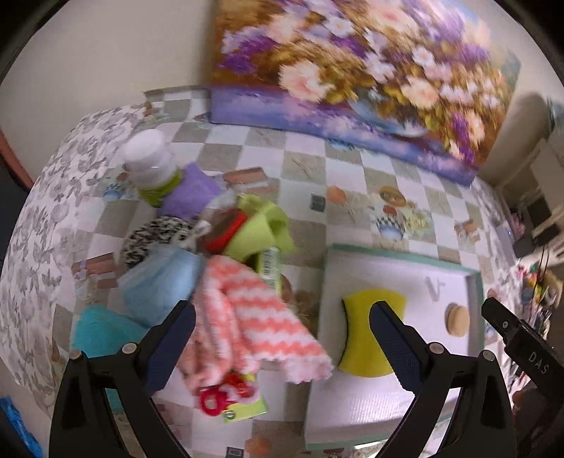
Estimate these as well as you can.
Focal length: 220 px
<question>How much is the distance from the point at 195,139 to the point at 338,73? (Unit: metres) Tell me briefly.</question>
<answer>~0.262 m</answer>
<question>distance camera the point at 406,249
(Unit: metres) Tell me briefly.</question>
<answer>Approximately 0.278 m.</answer>
<question>depth check: the point at 446,199 beyond the point at 338,73? (Y/N)</question>
<answer>Y</answer>
<question>Is the point at 195,139 less than 0.16 m away from where the picture was taken? (Y/N)</question>
<answer>N</answer>
<question>How far is the point at 179,196 from where the picture was taken? (Unit: metres) Tell me briefly.</question>
<answer>That's 0.220 m.</answer>
<question>I want to know how far the point at 378,71 is from the camera. (Unit: metres) Tell me briefly.</question>
<answer>It's 0.239 m away.</answer>
<question>Depth to the point at 456,221, please. (Unit: metres) Tell me briefly.</question>
<answer>About 0.317 m from the camera.</answer>
